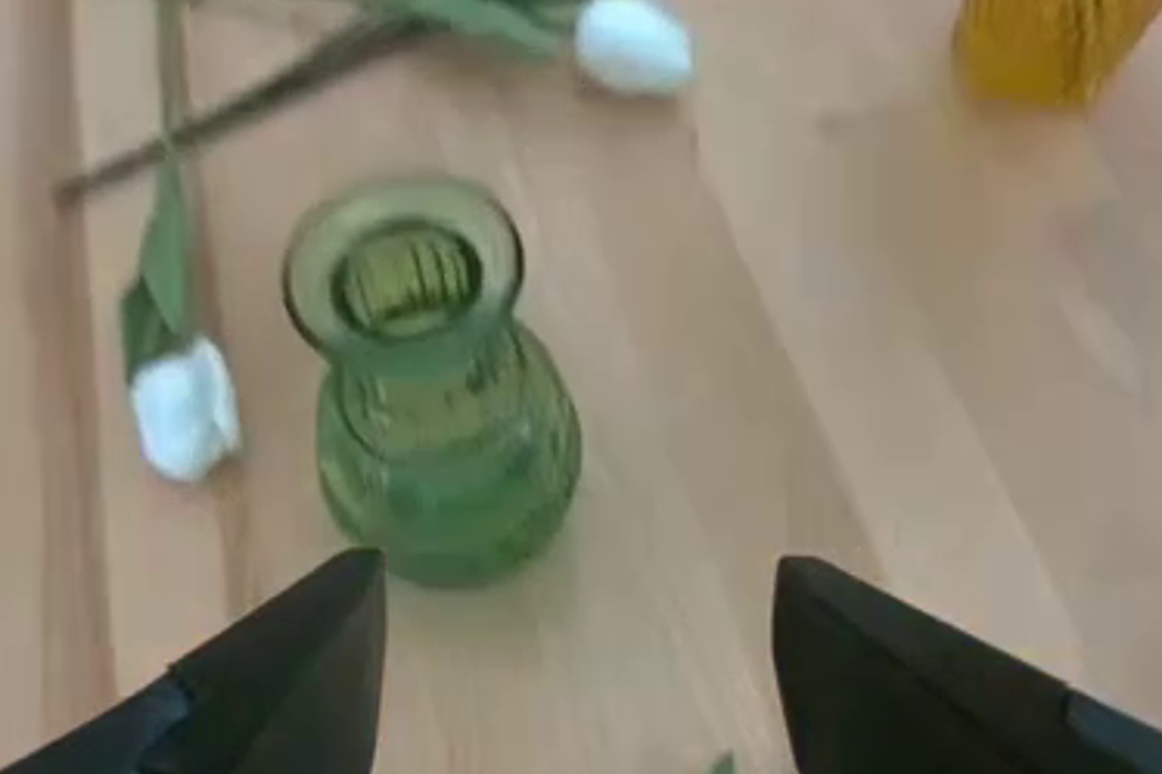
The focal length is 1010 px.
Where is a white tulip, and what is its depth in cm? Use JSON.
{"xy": [181, 390], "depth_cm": 32.8}
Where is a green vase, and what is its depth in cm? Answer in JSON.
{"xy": [448, 452], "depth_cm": 24.3}
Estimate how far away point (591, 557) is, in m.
0.31
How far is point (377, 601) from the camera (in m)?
0.09
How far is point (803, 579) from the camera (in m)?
0.10
